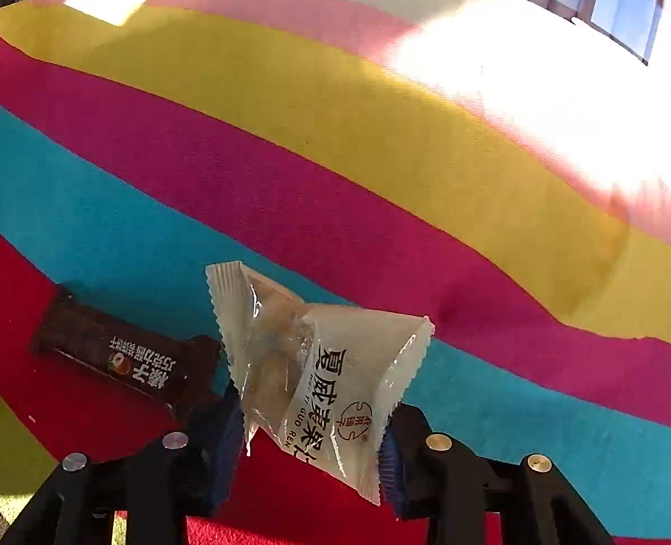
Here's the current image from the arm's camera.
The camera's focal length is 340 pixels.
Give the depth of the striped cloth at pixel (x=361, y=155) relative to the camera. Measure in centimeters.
13.5 centimeters
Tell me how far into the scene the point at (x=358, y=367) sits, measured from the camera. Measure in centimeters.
9.0 centimeters
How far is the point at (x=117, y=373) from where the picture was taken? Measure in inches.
4.9 inches
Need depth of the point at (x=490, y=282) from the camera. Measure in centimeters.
13.8 centimeters
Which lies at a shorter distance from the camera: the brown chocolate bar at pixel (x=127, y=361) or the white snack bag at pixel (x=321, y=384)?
the white snack bag
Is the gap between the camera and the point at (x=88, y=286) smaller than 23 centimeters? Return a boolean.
true
